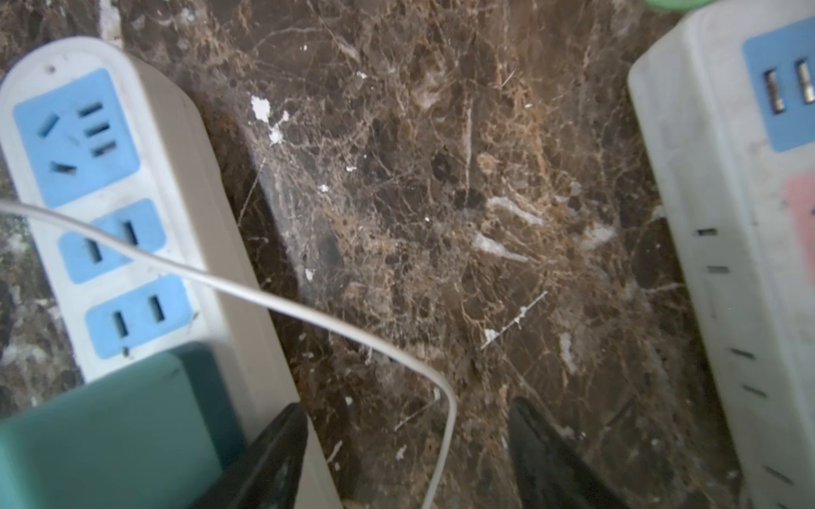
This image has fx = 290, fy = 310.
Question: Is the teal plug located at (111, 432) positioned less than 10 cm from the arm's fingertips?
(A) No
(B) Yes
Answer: B

